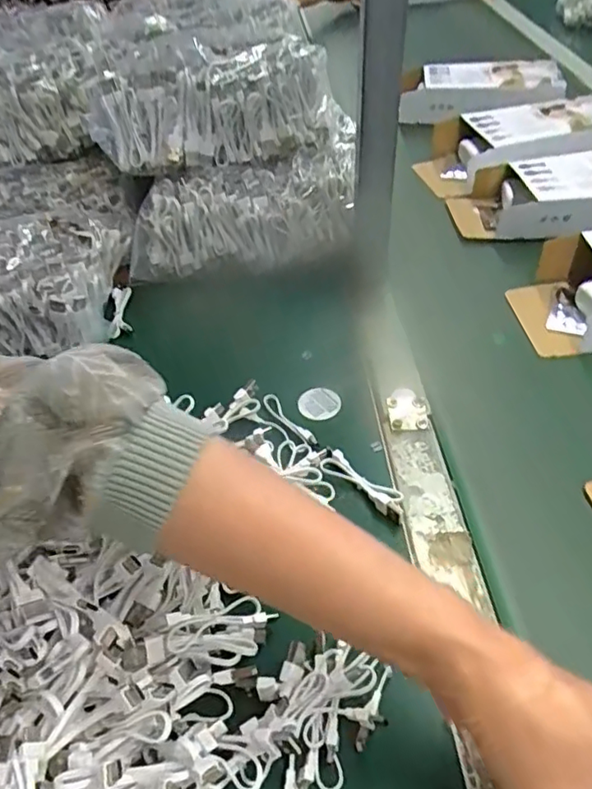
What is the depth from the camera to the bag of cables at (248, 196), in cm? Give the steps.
Opposite edges: (129, 269), (354, 166)
True size across the line of sight: about 24.5 cm
Size in pixels = sqrt((354 - 129)^2 + (269 - 166)^2) = 247 px
Focal length: about 590 px
Depth = focal length * true size / size in pixels = 590 * 24.5 / 247 = 58.5 cm
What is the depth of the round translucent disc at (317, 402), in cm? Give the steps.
Opposite edges: (297, 404), (341, 404)
True size across the line of sight: about 3.7 cm
Size in pixels = 341 - 297 = 44 px
Depth = focal length * true size / size in pixels = 590 * 3.7 / 44 = 49.6 cm
